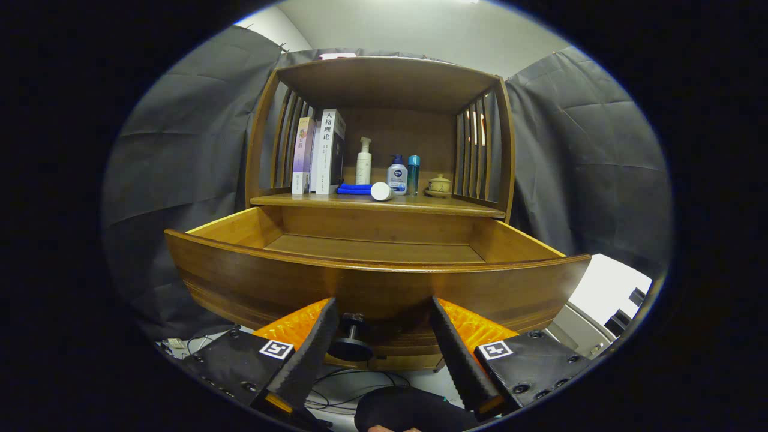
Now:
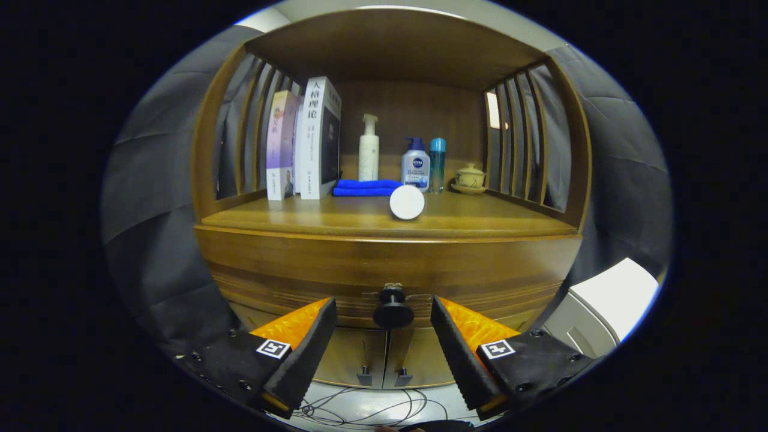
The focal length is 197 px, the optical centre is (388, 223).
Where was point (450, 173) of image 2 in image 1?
[425, 181]
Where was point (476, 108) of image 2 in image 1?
[449, 129]
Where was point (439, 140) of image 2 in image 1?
[415, 156]
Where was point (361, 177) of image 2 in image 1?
[357, 182]
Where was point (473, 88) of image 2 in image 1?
[447, 112]
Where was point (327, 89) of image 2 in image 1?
[337, 118]
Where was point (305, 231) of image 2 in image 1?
[323, 205]
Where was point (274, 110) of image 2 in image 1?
[300, 130]
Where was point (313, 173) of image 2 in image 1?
[325, 177]
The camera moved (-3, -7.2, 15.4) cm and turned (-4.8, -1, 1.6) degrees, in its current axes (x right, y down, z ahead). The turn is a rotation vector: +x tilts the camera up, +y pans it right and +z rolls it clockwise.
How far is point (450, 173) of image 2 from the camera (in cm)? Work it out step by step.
Match in image 1: (425, 181)
Lens distortion: too large to triangulate
Estimated depth ≈ 50.1 cm
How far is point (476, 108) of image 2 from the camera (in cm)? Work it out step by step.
Match in image 1: (449, 129)
Lens distortion: too large to triangulate
Estimated depth ≈ 43.5 cm
